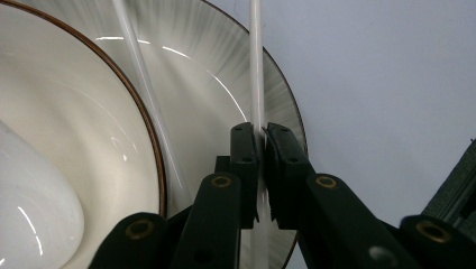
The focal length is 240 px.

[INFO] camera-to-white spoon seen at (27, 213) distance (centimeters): 10.0
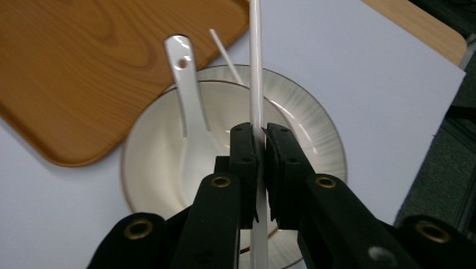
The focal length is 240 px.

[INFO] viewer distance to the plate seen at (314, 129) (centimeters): 23.0
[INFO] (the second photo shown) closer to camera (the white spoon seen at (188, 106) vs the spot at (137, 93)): white spoon seen at (188, 106)
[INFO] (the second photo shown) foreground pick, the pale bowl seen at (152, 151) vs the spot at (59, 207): pale bowl seen at (152, 151)
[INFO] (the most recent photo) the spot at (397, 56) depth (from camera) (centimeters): 30.7
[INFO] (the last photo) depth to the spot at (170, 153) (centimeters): 18.3
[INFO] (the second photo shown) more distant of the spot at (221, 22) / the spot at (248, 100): spot at (221, 22)
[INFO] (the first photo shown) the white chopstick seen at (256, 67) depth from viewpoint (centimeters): 11.9
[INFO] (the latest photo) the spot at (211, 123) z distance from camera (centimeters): 19.4
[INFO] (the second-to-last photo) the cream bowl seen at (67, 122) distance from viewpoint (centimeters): 10.9
